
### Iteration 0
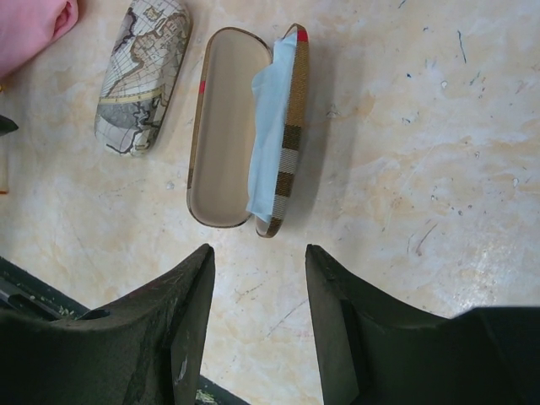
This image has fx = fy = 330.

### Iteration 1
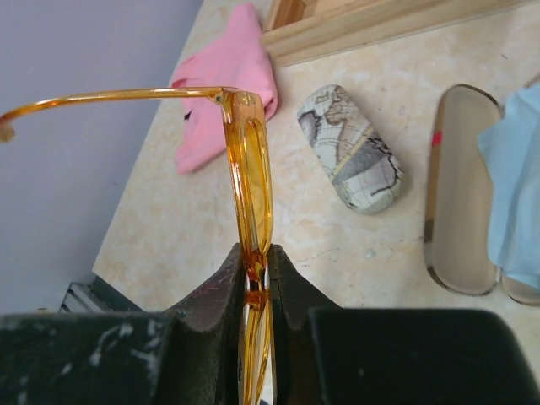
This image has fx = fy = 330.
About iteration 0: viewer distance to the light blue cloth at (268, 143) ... 0.25m
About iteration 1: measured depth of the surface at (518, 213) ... 0.21m
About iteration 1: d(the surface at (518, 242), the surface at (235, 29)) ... 0.48m
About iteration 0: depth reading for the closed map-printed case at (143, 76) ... 0.30m
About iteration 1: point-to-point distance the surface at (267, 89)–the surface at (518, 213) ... 0.31m
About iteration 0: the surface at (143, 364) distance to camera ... 0.06m
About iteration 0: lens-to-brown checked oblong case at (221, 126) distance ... 0.28m
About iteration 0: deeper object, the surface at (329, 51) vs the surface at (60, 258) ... the surface at (60, 258)
